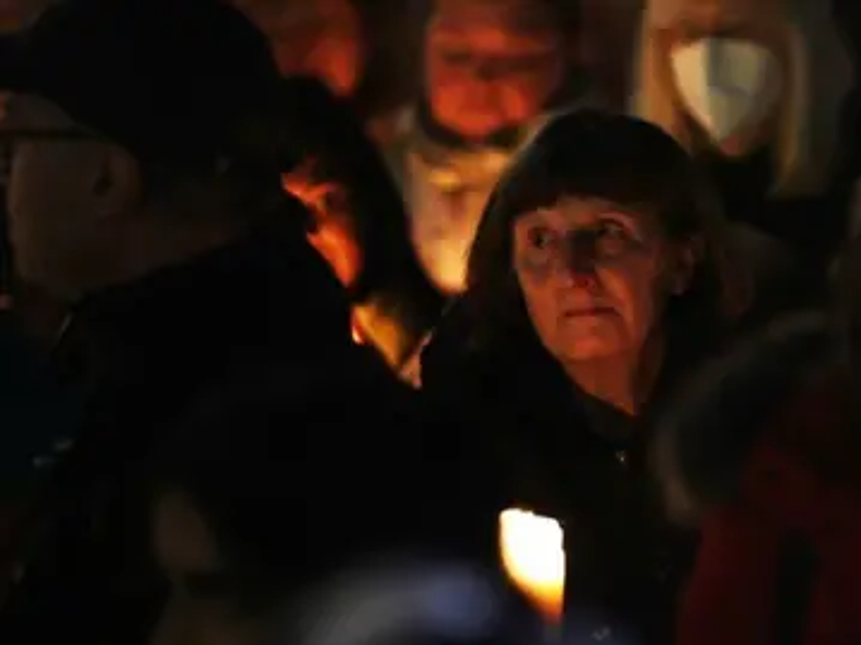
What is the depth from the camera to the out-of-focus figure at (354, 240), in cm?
672.4
